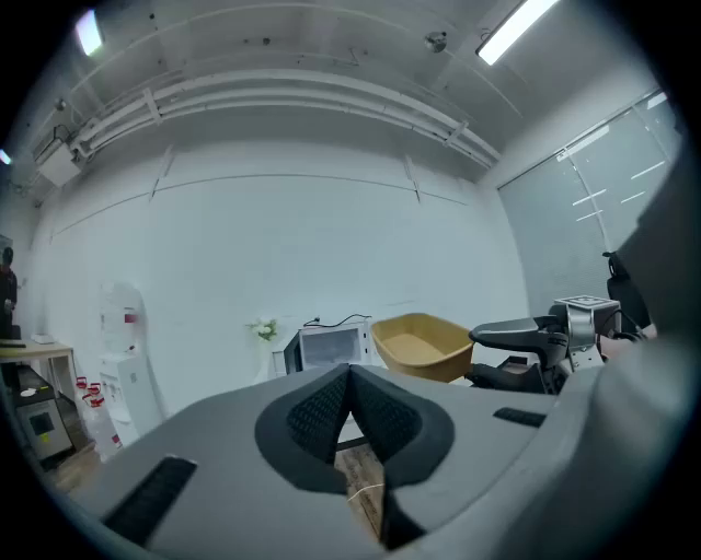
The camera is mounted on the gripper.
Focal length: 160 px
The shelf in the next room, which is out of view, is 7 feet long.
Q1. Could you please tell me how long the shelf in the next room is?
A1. 7 feet

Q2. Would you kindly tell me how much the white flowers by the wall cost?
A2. I'm sorry, but the photo can't show what the flowers cost.

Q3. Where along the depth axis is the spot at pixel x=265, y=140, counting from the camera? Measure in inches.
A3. 50.3

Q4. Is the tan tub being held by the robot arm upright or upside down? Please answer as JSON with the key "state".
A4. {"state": "upright"}

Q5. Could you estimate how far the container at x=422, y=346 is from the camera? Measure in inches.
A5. 9.7

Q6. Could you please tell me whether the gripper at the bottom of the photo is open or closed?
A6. Mostly closed, tips together

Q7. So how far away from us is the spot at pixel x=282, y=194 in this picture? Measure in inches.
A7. 48.0

